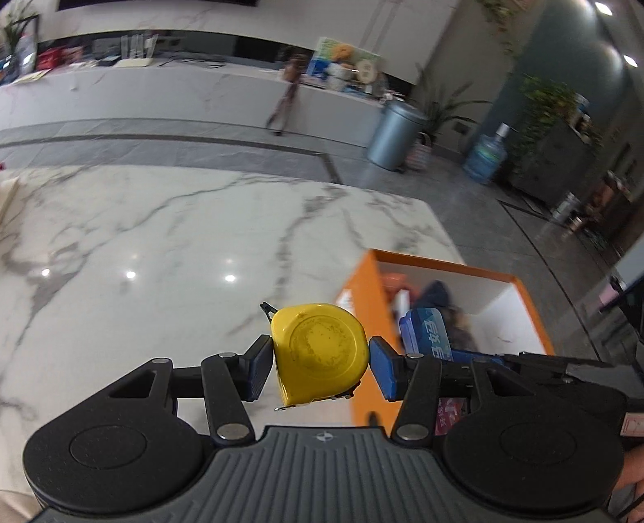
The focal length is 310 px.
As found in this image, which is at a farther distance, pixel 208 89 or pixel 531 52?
pixel 531 52

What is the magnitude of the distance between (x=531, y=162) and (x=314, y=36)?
83.62 inches

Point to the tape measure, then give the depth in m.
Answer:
(319, 351), 0.140 m

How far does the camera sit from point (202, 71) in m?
1.273

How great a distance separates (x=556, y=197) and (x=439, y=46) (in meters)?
2.284

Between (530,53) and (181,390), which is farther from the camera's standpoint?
(530,53)

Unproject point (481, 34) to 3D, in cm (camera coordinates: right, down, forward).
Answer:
(115.4, -167.0, 153.5)

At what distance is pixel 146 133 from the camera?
127.1cm

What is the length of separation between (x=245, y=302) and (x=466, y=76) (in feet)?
7.766

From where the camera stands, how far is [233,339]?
13.53 inches

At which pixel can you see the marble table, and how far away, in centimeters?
[159,242], 39.8 centimeters

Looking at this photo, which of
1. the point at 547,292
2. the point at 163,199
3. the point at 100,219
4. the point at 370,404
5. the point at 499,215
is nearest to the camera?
the point at 370,404

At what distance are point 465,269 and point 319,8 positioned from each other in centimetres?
174.9

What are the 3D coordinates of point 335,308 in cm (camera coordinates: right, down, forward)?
(0.7, 2.3, 15.0)

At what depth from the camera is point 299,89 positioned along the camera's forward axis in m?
1.499

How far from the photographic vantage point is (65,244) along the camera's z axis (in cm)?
33.0

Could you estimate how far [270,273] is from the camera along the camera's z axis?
1.408 feet

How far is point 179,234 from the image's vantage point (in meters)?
0.420

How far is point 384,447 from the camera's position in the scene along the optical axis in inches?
2.15
